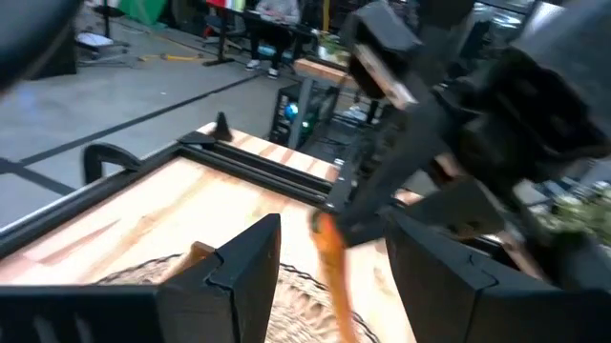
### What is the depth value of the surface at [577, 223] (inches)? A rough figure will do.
15

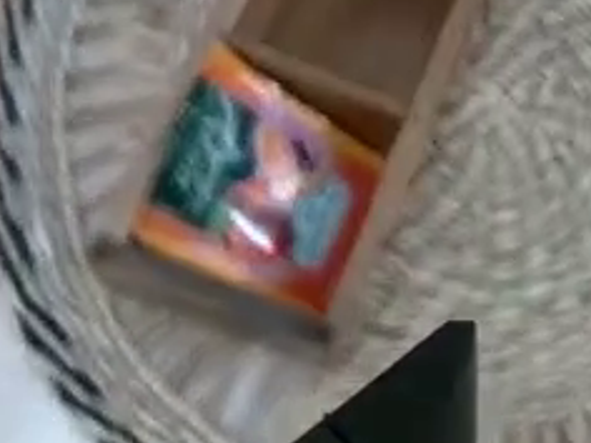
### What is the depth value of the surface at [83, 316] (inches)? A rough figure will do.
12

